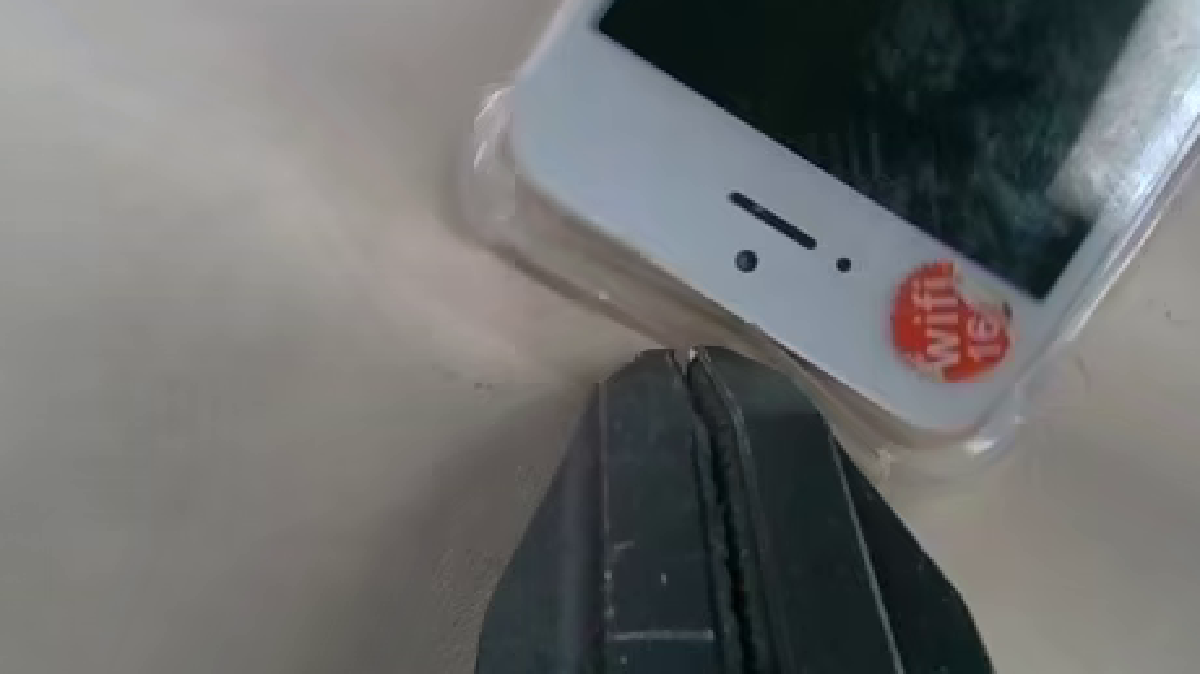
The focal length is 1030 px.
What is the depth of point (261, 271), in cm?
10.2
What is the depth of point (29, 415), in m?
0.097
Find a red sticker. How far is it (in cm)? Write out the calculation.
Position in the image: (948, 326)
Edges: (899, 289), (997, 363)
Size in pixels = sqrt((997 - 899)**2 + (363 - 289)**2) = 123 px
True size ~ 1.2 cm
Depth = focal length * true size / size in pixels = 1030 * 1.2 / 123 = 10.0 cm
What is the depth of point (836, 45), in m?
0.102
